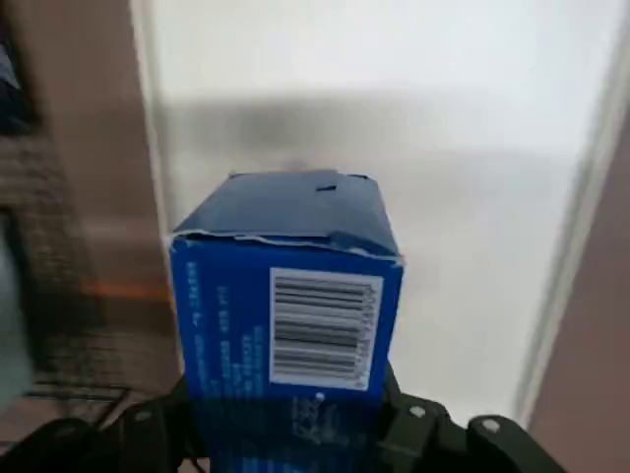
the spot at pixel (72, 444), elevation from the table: 17.4cm
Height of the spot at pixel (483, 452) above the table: 16.1cm
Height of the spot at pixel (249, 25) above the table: 0.0cm
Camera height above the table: 23.1cm
